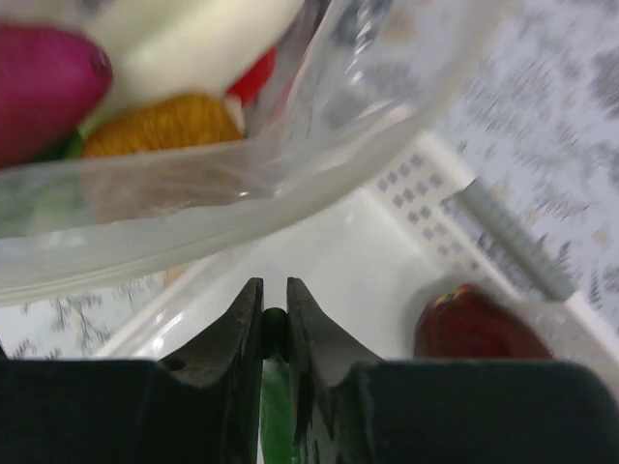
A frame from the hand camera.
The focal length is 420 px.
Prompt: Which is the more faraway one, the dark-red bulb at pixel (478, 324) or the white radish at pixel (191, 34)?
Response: the dark-red bulb

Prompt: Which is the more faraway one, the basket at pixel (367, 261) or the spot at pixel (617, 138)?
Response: the spot at pixel (617, 138)

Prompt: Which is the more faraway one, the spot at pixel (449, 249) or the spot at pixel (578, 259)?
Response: the spot at pixel (578, 259)

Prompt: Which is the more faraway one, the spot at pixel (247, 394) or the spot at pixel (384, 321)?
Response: the spot at pixel (384, 321)

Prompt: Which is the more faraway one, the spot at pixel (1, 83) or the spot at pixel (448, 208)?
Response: the spot at pixel (448, 208)

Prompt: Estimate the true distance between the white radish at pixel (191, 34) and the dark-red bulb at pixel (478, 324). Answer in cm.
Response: about 20.7 centimeters

